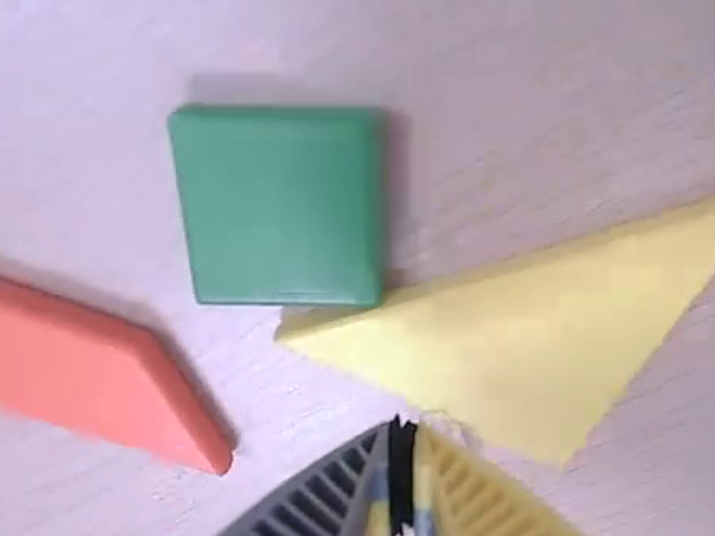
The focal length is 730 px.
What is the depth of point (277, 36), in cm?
11.6
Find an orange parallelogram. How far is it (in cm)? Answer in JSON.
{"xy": [82, 370], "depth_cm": 13.9}
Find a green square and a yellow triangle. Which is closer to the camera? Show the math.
Green square: at (279, 202), depth ~ 12.5 cm
Yellow triangle: at (538, 338), depth ~ 14.5 cm
Comparison: 12.5 < 14.5
Answer: green square
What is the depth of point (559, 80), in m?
0.120
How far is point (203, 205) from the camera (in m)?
0.126
